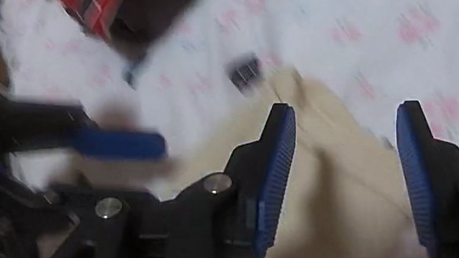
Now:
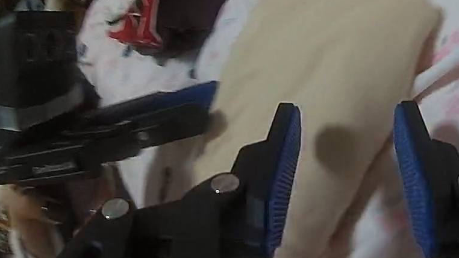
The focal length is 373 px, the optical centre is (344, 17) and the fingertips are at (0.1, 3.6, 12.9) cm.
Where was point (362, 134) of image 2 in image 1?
[347, 255]
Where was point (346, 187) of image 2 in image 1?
out of view
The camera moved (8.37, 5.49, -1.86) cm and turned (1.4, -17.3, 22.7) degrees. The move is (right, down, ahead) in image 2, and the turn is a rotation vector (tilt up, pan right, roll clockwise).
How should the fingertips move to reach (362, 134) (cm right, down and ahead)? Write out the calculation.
Match in image 1: (347, 255)
Lens distortion: too large to triangulate
Depth ~ 14.7 cm
Right of the camera ~ 0.7 cm
Down from the camera ~ 4.8 cm
Offset = (right, down, depth) - fingertips = (0.7, 4.8, 14.7) - (0.1, 3.6, 12.9) = (0.6, 1.2, 1.8) cm
Between the fingers? maybe
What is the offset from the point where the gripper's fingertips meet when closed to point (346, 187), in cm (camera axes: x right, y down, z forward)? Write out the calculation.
Match in image 1: out of view, so can't triangulate
Depth ~ 14.0 cm
Right of the camera ~ 0.1 cm
Down from the camera ~ 6.9 cm
Offset = (right, down, depth) - fingertips = (0.1, 6.9, 14.0) - (0.1, 3.6, 12.9) = (0.0, 3.3, 1.1) cm
Between the fingers? no
